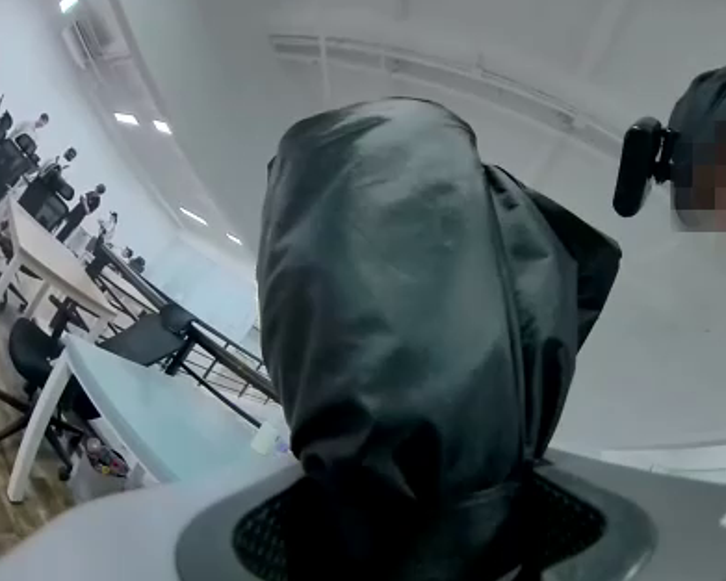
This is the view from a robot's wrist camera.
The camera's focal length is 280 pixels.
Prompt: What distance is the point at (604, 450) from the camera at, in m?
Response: 3.127 metres

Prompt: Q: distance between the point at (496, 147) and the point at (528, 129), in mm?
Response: 407 millimetres

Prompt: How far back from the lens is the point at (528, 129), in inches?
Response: 78.2 inches

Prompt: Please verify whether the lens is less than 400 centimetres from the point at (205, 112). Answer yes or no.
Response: Yes

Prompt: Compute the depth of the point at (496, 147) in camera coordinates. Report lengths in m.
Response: 2.376 metres

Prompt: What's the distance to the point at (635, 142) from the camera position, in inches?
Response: 7.6 inches

